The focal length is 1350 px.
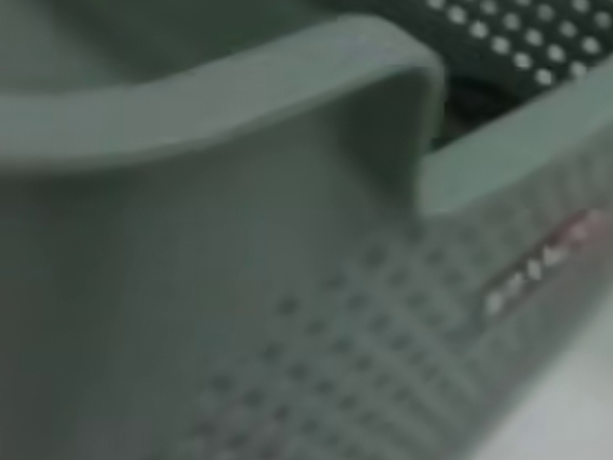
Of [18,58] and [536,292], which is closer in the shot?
[536,292]

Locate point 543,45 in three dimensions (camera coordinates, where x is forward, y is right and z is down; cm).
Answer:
(46.2, 8.1, -6.3)

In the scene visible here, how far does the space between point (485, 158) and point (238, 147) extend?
0.230 ft

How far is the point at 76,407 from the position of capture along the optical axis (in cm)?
16.7

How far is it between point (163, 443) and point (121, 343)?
0.109ft

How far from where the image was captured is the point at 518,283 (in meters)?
0.277

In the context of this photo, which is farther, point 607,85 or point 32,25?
point 32,25

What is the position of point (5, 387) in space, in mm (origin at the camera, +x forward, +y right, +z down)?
(157, -34, 18)

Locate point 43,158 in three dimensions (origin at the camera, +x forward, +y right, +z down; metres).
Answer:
(0.126, -0.024, -0.007)

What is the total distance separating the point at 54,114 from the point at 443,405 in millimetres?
177

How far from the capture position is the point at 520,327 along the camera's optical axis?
0.304 meters

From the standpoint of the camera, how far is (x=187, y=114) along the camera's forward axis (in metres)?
0.136

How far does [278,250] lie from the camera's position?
0.176 metres

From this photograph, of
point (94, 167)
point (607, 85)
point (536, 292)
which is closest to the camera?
point (94, 167)

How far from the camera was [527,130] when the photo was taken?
0.715 ft

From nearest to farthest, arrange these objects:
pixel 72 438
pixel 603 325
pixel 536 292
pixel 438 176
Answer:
pixel 72 438, pixel 438 176, pixel 536 292, pixel 603 325

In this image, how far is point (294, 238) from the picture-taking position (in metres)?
0.176

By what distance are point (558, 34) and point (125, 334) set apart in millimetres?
323

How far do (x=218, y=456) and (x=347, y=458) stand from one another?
0.180 ft

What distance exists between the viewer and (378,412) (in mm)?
255

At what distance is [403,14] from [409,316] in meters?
0.275

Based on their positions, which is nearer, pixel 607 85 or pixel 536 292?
pixel 607 85

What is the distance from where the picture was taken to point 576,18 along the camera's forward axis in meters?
0.450
